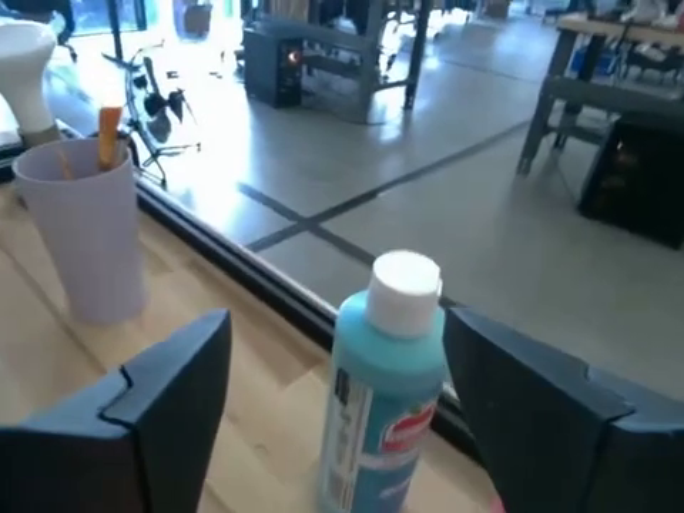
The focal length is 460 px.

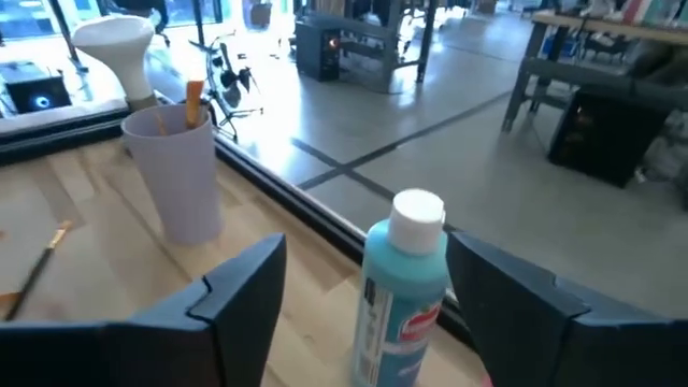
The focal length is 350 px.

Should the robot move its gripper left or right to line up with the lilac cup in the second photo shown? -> Left
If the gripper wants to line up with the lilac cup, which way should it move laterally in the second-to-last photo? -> Left
